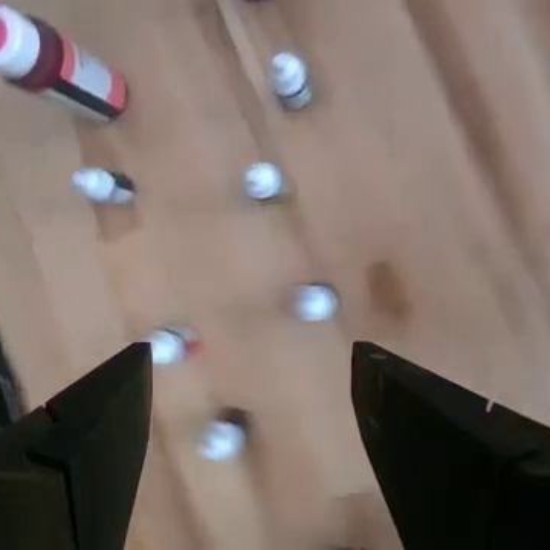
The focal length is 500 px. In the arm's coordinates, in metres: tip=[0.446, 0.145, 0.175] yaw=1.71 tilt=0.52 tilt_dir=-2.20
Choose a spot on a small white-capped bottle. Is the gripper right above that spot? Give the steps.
Small white-capped bottle: at (315, 297)
Going straight down, the gripper lands at: (350, 307)
Gap right in the picture ≈ -0.012 m
Gap up in the picture ≈ 0.007 m
Picture right, in the arm's axes = (cos(yaw), sin(yaw)) = (cos(1.71), sin(1.71)) = (-0.139, 0.990)
Picture up, in the arm's axes = (-sin(yaw), cos(yaw)) = (-0.990, -0.139)
Move = gap right · picture right + gap up · picture up = -0.012 · (-0.139, 0.990) + 0.007 · (-0.990, -0.139) = (-0.005, -0.013) m
Goal = tip + move = (0.446, 0.145) + (-0.005, -0.013) = (0.441, 0.132) m
Distance to move = √((-0.005)² + (-0.013)²) = 0.014 m
Lined up (within 0.02 m)? 0.014 < 0.02, so yes
